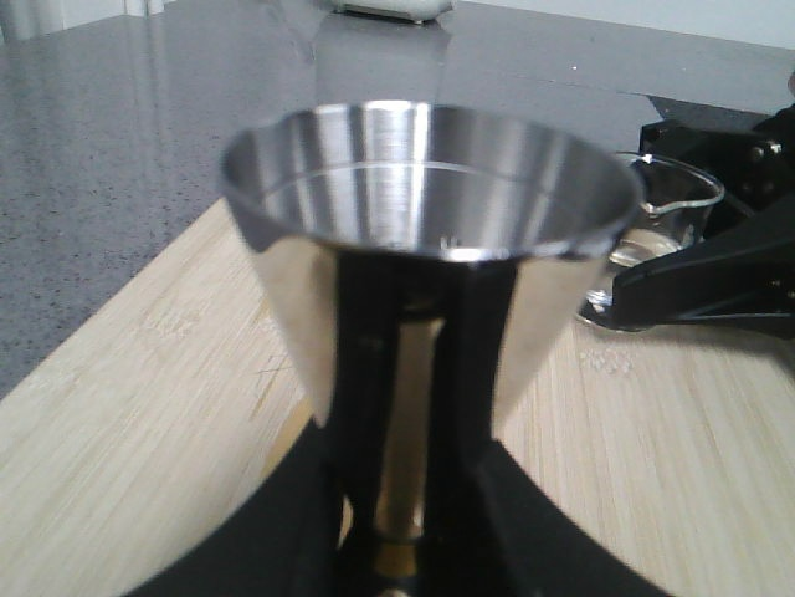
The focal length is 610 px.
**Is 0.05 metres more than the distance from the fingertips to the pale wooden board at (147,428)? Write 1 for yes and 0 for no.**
0

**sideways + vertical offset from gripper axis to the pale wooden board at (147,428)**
left by 0.072 metres; down by 0.033 metres

